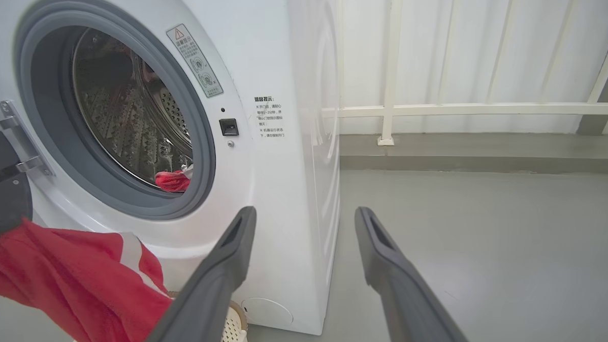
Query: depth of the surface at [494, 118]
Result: 1.058m.
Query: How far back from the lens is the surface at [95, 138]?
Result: 0.465m.
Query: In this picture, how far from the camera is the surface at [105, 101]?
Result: 0.532m.
